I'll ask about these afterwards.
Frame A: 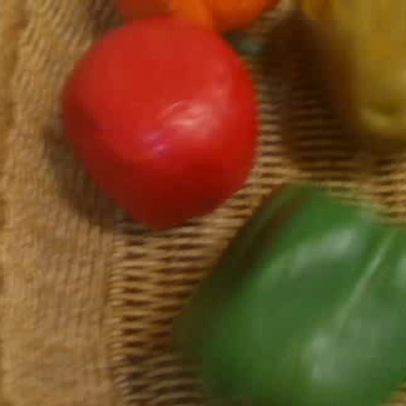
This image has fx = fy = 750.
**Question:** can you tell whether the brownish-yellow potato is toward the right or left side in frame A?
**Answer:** right

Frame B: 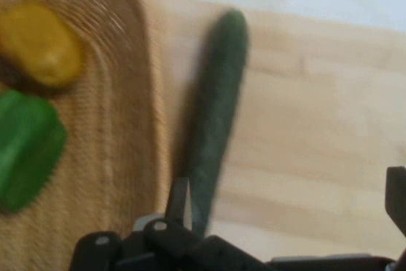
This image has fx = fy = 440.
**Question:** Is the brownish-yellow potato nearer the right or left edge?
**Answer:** left

